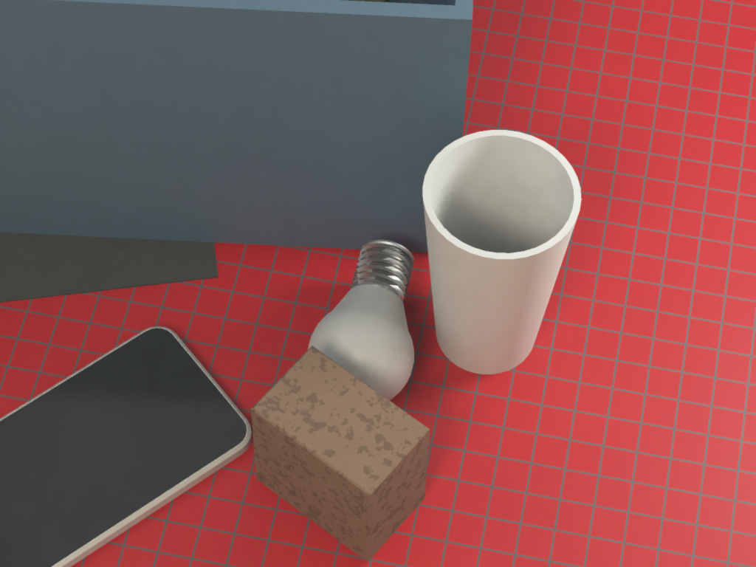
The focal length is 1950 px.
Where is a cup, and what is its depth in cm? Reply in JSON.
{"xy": [499, 215], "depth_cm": 86.9}
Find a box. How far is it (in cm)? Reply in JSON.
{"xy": [339, 452], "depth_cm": 79.5}
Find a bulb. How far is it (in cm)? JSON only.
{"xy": [373, 320], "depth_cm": 85.2}
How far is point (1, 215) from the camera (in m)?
0.918
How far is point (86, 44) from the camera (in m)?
0.808
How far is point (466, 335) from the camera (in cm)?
86.1
